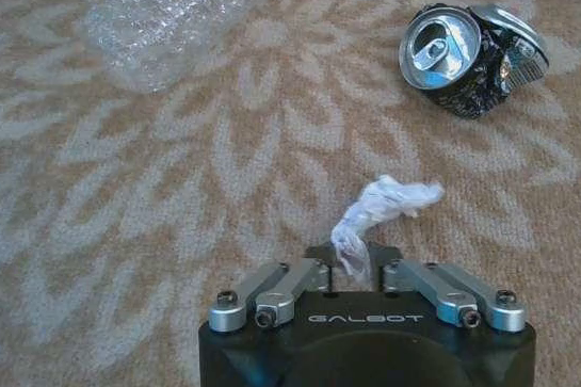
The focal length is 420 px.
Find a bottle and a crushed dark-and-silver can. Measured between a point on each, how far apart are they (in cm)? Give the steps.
Bottle: at (166, 17), depth: about 29.7 cm
Crushed dark-and-silver can: at (467, 55), depth: about 25.3 cm
Difference in the image plane: about 20.3 cm
Depth difference = 29.7 - 25.3 = 4.4 cm
Distance = sqrt(difference in the image plane^2 + depth difference^2) = sqrt(20.3^2 + 4.4^2) = 20.8 cm
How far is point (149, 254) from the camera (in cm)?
22.7
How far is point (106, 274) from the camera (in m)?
0.221
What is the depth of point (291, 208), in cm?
24.2
